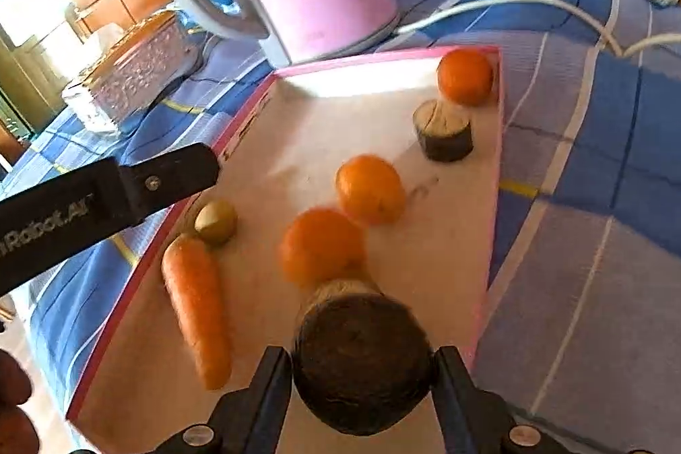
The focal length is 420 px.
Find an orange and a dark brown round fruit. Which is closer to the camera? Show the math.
Orange: pixel (322, 248), depth ≈ 17.8 cm
Dark brown round fruit: pixel (363, 369), depth ≈ 10.3 cm
Depths: 10.3 < 17.8
Closer to the camera: dark brown round fruit
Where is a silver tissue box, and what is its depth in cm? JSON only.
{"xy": [127, 76], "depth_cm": 41.9}
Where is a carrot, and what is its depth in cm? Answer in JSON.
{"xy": [198, 308], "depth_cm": 19.1}
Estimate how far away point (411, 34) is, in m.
0.339
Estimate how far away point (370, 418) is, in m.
0.100
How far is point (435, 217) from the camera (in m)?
0.211
